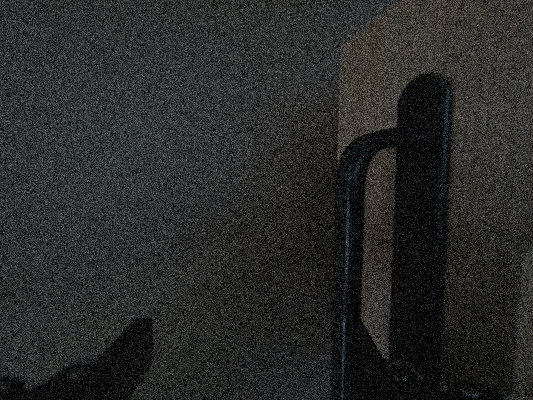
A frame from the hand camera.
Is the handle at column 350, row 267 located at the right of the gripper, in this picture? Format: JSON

{"result": true}

